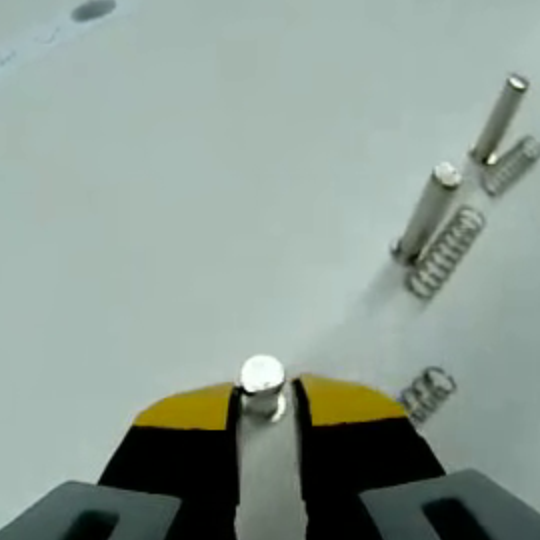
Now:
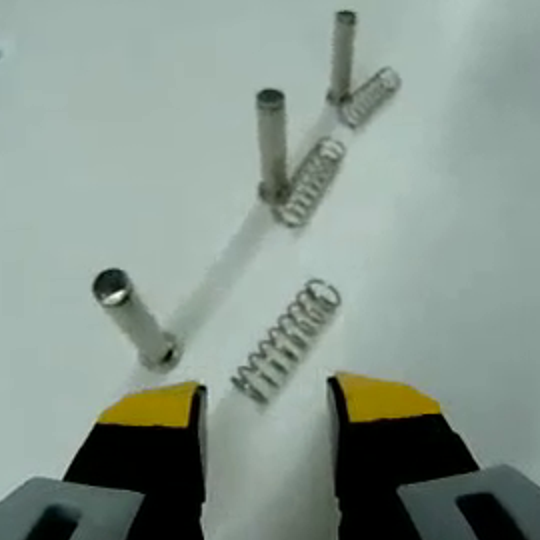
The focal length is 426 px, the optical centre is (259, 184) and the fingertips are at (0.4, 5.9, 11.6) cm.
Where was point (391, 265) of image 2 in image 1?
[503, 360]
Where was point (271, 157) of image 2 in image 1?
[421, 224]
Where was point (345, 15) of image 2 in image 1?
[517, 80]
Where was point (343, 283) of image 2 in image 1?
[458, 371]
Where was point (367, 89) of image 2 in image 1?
[510, 156]
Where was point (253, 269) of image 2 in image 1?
[373, 336]
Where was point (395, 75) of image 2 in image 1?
[537, 145]
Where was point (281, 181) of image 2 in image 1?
[419, 246]
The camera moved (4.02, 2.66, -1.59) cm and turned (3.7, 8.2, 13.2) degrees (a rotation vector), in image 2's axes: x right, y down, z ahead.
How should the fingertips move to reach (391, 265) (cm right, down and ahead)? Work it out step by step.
In image 1: (503, 360)
Lens distortion: too large to triangulate
Estimated depth ≈ 17.6 cm
Right of the camera ≈ 5.7 cm
Down from the camera ≈ 3.5 cm
Offset = (right, down, depth) − fingertips = (5.7, 3.5, 17.6) − (0.4, 5.9, 11.6) = (5.3, -2.4, 6.0) cm
Between the fingers? no
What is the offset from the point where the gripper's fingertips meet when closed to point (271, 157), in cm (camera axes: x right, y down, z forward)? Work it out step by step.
In image 1: (421, 224)
Lens distortion: too large to triangulate
Estimated depth ≈ 18.2 cm
Right of the camera = (x − centre x) × depth / focal length = (271 − 259) × 18.2 / 426 = 0.5 cm
Down from the camera = (y − centre y) × depth / focal length = (157 − 184) × 18.2 / 426 = -1.2 cm
Offset = (right, down, depth) − fingertips = (0.5, -1.2, 18.2) − (0.4, 5.9, 11.6) = (0.1, -7.1, 6.6) cm
Between the fingers? no
